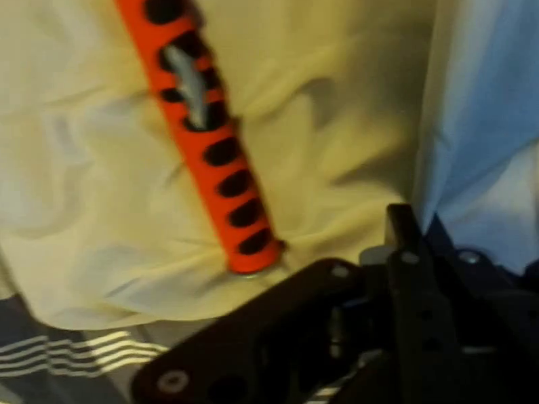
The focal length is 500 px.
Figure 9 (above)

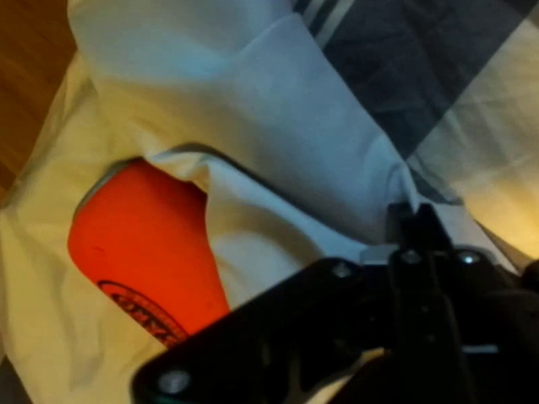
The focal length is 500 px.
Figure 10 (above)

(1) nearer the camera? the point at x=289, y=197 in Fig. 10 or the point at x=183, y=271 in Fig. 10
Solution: That would be the point at x=289, y=197 in Fig. 10.
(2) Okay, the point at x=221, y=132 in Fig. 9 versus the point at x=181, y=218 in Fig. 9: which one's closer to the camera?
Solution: The point at x=221, y=132 in Fig. 9 is closest.
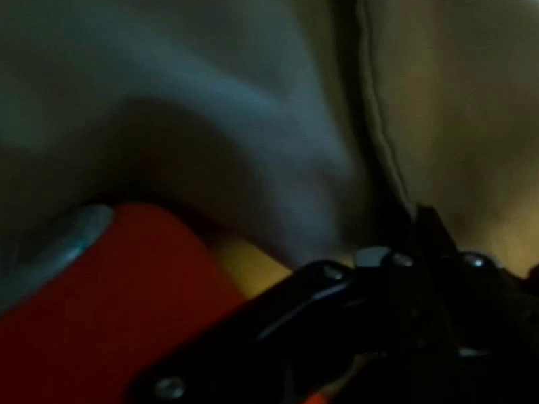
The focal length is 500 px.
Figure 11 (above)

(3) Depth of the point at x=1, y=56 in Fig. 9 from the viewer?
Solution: The depth is 32.1 cm.
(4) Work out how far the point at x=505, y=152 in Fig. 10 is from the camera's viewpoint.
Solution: It's roughly 19.5 cm from the lens.
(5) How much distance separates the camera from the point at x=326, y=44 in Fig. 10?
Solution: Around 21.4 cm.
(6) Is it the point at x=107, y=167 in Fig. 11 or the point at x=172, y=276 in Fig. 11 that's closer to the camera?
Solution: The point at x=172, y=276 in Fig. 11 is closer to the camera.
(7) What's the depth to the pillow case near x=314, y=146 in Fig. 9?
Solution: Somewhere near 26.3 cm.
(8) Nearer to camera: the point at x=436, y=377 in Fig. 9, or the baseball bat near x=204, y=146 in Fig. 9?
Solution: The point at x=436, y=377 in Fig. 9 is closer to the camera.
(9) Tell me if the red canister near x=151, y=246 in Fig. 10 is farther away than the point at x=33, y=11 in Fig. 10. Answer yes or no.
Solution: no
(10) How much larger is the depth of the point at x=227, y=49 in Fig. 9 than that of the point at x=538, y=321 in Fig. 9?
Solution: Approximately 16.2 cm.
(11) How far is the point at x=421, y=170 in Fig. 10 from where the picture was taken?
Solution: 21.3 cm or so.
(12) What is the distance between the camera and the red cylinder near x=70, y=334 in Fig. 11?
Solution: About 11.7 cm.
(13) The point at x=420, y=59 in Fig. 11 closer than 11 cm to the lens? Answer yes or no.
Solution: no
